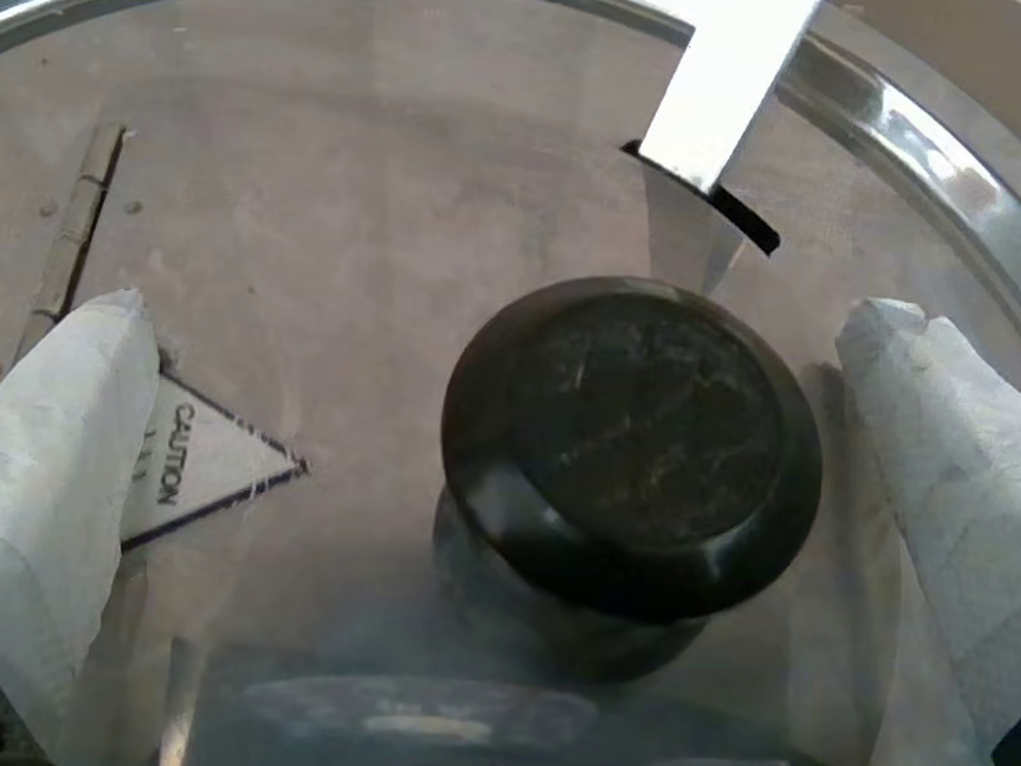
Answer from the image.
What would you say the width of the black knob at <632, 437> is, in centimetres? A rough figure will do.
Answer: roughly 4 centimetres
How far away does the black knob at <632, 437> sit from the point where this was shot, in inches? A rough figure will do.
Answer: That's 4 inches.
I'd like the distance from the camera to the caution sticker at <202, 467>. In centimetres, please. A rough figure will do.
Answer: That's 12 centimetres.
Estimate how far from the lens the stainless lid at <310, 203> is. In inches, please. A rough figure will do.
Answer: It's about 6 inches away.
